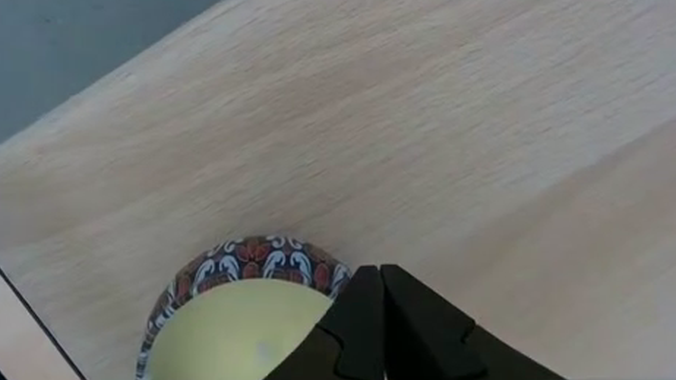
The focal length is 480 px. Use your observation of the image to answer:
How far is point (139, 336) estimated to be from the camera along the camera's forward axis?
141 millimetres

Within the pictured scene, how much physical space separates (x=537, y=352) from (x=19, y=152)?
0.544 feet

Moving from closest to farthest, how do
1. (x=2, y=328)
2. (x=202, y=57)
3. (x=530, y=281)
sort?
(x=202, y=57) < (x=530, y=281) < (x=2, y=328)

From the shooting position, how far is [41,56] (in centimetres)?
96.9

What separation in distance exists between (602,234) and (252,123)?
4.32 inches

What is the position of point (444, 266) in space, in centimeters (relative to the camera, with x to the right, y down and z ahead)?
(3.2, 2.3, 14.3)

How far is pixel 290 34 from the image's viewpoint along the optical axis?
125 millimetres

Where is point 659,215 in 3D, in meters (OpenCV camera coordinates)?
(0.098, 0.008, 0.144)

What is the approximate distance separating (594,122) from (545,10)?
1.37 inches

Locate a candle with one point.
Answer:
(233, 336)

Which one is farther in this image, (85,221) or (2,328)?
(2,328)

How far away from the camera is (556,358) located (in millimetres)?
153

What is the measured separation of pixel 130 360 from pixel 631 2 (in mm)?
177

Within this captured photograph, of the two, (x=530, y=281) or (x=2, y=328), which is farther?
(x=2, y=328)

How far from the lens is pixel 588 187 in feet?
0.462

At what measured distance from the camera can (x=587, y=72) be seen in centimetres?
13.3

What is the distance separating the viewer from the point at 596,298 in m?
0.149

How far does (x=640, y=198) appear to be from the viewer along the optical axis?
14.3 centimetres
